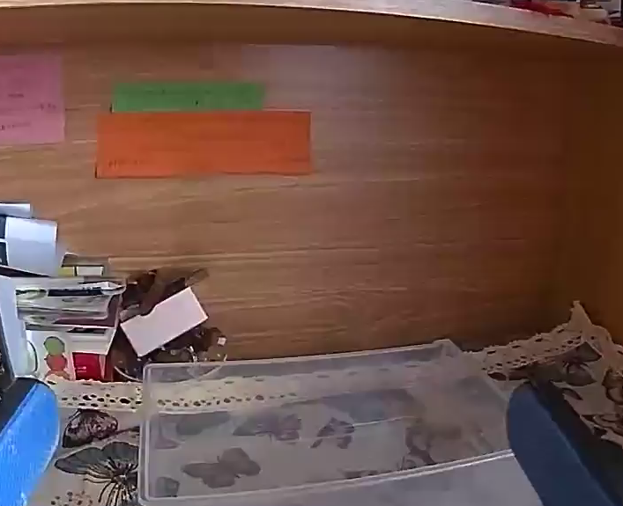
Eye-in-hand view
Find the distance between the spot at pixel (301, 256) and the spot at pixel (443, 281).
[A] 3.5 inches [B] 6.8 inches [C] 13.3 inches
B

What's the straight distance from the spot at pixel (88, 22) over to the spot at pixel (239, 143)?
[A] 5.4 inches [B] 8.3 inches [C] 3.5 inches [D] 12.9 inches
B

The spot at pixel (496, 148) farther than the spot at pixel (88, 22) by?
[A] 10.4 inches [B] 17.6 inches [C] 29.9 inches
A

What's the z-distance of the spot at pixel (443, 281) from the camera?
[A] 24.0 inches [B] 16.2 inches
A

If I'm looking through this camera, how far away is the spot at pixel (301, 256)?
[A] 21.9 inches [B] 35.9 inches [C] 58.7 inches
A

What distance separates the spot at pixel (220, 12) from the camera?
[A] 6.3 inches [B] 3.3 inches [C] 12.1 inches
C

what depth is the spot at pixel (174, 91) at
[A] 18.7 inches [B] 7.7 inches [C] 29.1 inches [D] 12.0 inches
A

